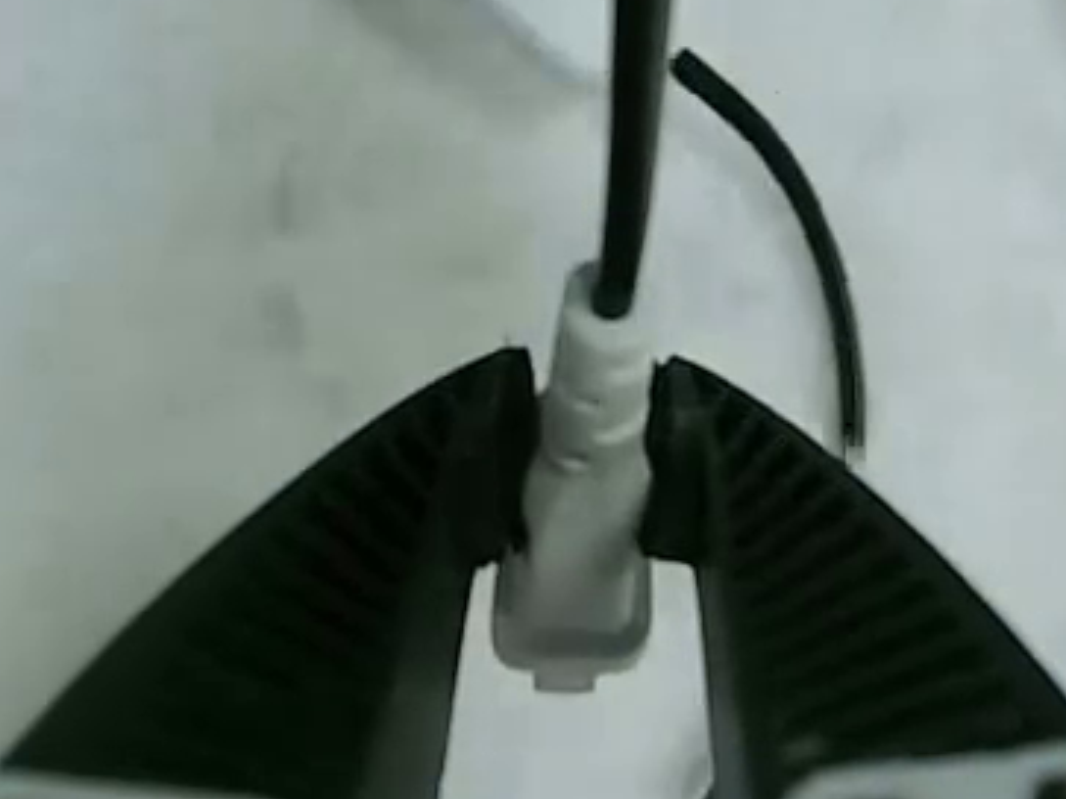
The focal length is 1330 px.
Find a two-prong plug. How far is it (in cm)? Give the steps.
Position in the image: (571, 556)
Edge pixels: (525, 474), (651, 484)
Size in the image = sqrt((651 - 525)^2 + (484 - 474)^2) = 126 px
Actual size: about 1.2 cm
Distance from the camera = focal length * actual size / size in the image = 1330 * 1.2 / 126 = 12.7 cm
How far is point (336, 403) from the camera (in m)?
0.220
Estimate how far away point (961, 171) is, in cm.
21.7
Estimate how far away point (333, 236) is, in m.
0.229
